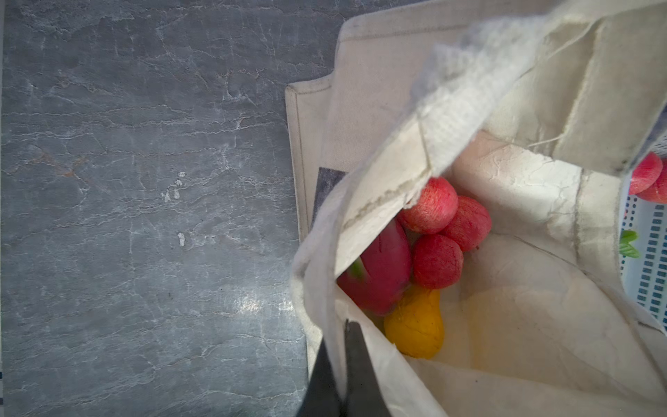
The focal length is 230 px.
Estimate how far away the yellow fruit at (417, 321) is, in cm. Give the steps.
Actual size ≈ 6.2 cm
Edges: (384, 321), (442, 321)
Size in pixels = 442 - 384 = 58 px
Depth = focal length * actual size / size in pixels = 230 * 6.2 / 58 = 24.6 cm
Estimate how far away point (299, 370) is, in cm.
30.3
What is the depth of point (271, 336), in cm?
29.3
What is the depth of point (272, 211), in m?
0.282
